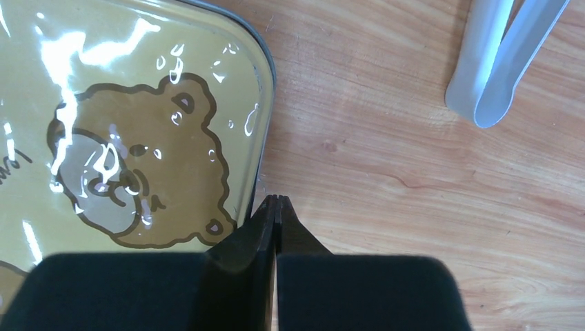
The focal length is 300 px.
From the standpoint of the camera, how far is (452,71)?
15.2 centimetres

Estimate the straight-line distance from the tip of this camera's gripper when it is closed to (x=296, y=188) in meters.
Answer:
0.026

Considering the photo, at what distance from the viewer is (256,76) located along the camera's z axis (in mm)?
135

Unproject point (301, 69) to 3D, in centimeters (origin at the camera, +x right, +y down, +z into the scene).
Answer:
(0.6, -4.5, 14.2)

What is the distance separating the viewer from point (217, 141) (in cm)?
14.3

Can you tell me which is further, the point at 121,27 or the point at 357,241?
the point at 357,241

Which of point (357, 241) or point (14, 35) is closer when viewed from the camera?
point (14, 35)

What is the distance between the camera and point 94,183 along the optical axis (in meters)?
0.137

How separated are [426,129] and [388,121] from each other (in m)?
0.024

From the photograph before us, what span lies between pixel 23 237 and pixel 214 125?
0.108 meters

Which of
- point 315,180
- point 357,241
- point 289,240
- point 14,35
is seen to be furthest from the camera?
point 357,241

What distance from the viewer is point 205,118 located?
138 millimetres

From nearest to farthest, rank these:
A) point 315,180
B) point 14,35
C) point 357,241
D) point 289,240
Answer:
point 289,240, point 14,35, point 315,180, point 357,241

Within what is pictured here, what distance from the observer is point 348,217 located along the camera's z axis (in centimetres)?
18.8

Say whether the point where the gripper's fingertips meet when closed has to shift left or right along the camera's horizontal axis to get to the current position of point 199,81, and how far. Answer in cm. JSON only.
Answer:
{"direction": "left", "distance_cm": 3.4}

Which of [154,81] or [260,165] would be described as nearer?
[154,81]

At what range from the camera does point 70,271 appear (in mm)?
33

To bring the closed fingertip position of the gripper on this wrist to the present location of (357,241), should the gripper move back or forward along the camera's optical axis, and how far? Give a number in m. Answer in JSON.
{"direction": "forward", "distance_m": 0.050}

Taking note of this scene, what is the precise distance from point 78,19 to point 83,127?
0.143 ft

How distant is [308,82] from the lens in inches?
5.71

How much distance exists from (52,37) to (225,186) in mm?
95

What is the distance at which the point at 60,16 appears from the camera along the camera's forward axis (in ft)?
0.379

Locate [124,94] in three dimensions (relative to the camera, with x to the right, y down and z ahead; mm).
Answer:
(-72, -30, 128)

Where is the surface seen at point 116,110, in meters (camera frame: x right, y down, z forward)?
(-0.076, -0.023, 0.130)

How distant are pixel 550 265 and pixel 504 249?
54 mm

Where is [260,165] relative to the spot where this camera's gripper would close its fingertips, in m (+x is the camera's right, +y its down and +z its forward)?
(-0.010, -0.019, 0.009)
